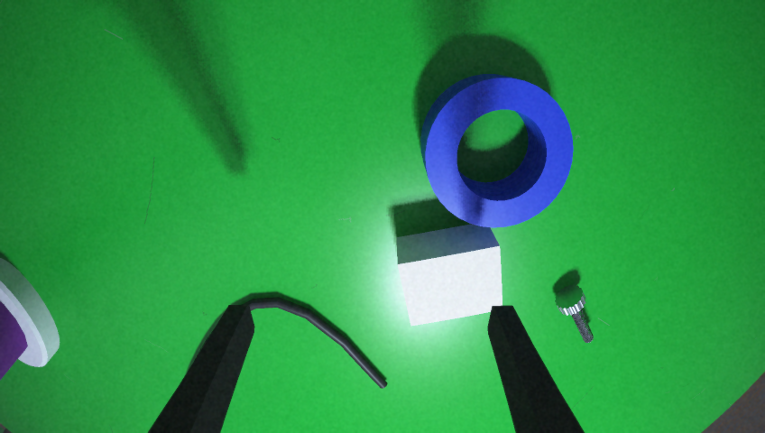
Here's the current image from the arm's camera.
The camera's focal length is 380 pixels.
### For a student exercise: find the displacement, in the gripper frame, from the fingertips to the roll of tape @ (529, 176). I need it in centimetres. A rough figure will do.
right 6, up 3, forward 4

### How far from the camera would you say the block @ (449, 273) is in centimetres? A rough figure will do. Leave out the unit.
14

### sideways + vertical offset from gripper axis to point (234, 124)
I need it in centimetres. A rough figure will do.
left 5, up 5

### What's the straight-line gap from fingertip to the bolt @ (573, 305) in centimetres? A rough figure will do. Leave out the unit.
10

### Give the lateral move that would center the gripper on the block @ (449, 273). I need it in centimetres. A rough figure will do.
right 3

